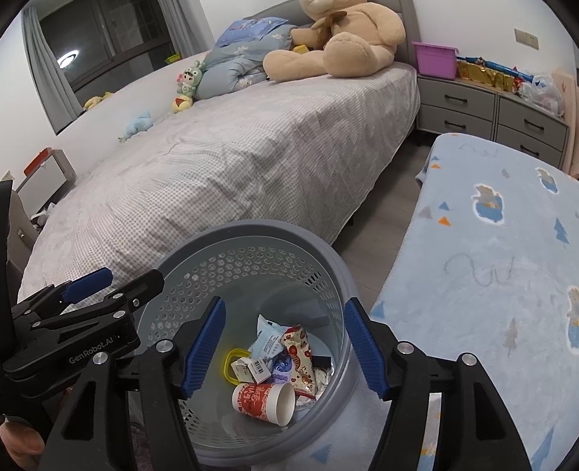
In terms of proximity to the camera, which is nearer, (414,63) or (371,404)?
(371,404)

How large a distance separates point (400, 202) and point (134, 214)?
91.9 cm

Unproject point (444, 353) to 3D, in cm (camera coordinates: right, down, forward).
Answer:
(12.8, 9.6, 14.4)

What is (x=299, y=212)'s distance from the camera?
0.506 meters

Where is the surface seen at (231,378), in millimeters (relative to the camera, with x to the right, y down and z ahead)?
(-101, 249, 344)

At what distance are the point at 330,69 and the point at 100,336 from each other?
95.4 centimetres

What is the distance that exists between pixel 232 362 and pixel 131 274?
0.232 m

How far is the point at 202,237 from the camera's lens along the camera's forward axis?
282mm

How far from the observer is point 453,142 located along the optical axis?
1.171 ft

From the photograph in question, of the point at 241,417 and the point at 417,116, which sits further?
the point at 417,116

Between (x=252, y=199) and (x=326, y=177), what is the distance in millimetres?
230

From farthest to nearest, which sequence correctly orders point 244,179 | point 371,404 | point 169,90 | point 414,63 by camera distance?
point 169,90
point 414,63
point 244,179
point 371,404

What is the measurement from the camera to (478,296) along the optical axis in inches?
6.48

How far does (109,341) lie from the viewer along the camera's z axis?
0.264ft

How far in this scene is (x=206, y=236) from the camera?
283 mm

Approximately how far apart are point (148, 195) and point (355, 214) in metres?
0.752

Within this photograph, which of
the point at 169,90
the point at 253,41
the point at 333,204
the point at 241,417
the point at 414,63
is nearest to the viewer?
the point at 241,417

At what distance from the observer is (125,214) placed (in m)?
0.318

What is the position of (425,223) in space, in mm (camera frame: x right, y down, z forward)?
(160, -15, 242)

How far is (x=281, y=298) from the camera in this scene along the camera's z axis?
1.152 ft

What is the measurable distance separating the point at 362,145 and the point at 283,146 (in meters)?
0.325

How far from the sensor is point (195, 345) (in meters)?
0.076

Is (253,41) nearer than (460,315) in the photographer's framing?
No
